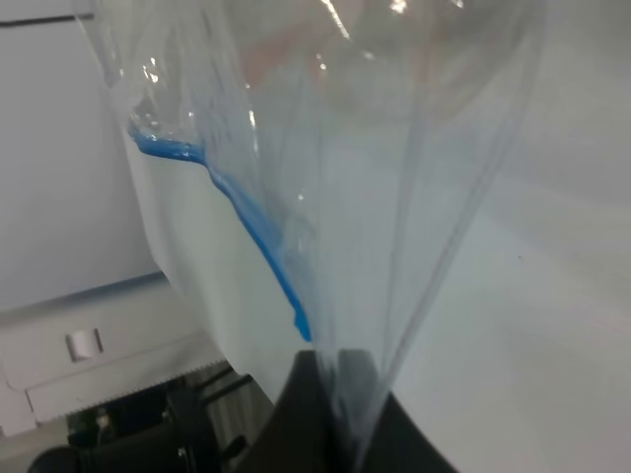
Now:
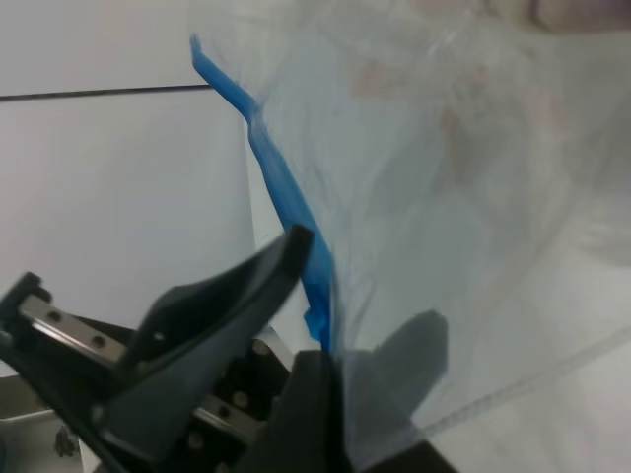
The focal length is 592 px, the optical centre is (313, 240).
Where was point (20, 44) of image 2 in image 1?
out of view
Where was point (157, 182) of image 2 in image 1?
[16, 128]
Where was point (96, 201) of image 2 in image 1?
out of view
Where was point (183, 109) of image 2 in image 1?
[35, 47]
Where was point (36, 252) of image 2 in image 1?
out of view
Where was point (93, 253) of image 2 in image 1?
out of view
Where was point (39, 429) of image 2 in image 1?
out of view
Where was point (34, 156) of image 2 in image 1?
out of view
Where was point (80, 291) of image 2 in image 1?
out of view
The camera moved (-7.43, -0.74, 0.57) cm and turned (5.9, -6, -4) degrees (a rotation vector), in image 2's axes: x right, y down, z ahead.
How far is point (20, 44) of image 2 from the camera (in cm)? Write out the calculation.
In image 1: out of view, so can't triangulate
Estimated depth ≈ 68.0 cm
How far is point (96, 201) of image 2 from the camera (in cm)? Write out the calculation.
In image 1: out of view, so can't triangulate
Estimated depth ≈ 77.1 cm
